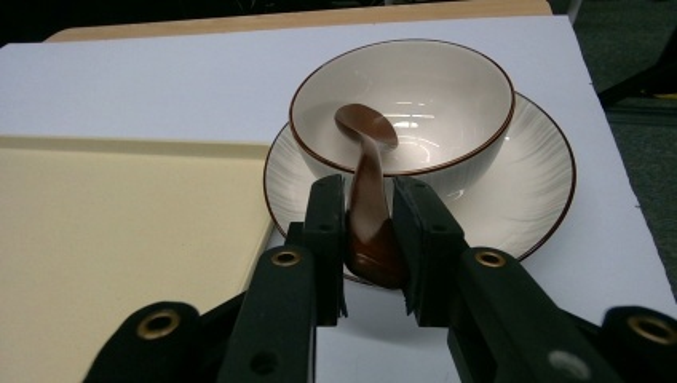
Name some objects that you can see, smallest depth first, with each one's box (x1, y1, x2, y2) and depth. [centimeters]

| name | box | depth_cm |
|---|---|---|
| white plate | [263, 94, 576, 259] | 20.1 |
| white bowl | [289, 40, 516, 195] | 21.3 |
| cream tray | [0, 137, 271, 381] | 25.2 |

